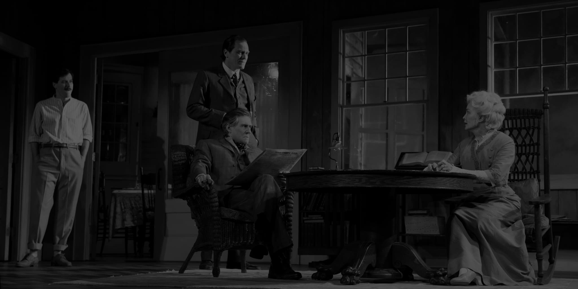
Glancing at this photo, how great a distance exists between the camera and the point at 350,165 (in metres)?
6.87

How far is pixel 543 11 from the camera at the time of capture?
8938 millimetres

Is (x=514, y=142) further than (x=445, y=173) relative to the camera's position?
Yes

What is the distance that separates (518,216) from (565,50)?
7.29 ft

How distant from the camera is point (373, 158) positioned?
30.3ft

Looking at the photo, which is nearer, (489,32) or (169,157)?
(489,32)

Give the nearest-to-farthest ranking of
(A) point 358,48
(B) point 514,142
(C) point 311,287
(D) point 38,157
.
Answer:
1. (C) point 311,287
2. (B) point 514,142
3. (D) point 38,157
4. (A) point 358,48

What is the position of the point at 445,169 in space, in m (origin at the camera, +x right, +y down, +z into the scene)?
(0.89, 0.14, 3.68)

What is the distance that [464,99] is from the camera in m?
5.46

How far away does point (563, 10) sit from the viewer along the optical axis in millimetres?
8727

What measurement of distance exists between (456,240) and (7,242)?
5.02m

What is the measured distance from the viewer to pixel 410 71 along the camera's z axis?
9602 millimetres

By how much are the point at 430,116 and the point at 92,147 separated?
11.9 feet

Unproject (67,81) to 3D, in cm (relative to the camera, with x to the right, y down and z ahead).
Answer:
(-207, -59, 608)

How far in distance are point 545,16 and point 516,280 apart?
245 inches

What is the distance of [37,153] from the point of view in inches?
236

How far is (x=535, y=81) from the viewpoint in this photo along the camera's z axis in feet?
30.0

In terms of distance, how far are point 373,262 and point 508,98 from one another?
8.13 feet

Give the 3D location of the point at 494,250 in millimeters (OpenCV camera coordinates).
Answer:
(1158, 599, 3672)

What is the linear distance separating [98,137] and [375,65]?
5.14 metres

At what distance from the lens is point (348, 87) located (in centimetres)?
913

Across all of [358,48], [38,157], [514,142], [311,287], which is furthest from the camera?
[358,48]

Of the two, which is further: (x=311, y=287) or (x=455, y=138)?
(x=455, y=138)
